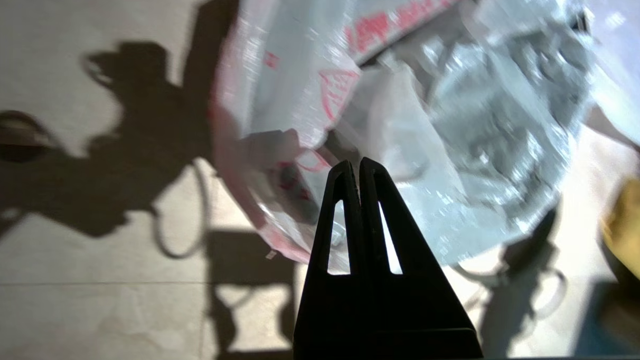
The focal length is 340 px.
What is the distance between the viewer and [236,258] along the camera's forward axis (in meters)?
0.529

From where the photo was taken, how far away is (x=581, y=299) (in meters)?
0.769

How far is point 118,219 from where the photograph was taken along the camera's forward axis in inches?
18.15

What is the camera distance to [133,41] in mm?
434

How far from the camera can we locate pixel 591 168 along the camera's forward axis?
2.331 ft

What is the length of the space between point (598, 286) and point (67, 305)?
3.418 ft

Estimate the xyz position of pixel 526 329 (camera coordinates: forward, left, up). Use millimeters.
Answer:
(733, -454, -330)

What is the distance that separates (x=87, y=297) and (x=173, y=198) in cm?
17.9

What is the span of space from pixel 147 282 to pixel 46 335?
13.7 cm

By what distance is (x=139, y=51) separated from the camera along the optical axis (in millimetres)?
437

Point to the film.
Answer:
(463, 124)

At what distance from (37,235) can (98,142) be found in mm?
141

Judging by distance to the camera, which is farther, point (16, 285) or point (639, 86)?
point (639, 86)

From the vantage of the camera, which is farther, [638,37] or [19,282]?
[638,37]

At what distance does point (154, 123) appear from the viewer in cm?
45.7

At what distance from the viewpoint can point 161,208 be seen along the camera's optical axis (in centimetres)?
48.3

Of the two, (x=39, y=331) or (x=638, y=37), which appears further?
(x=638, y=37)

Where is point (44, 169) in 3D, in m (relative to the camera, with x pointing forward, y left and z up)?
(0.428, 0.343, 0.013)
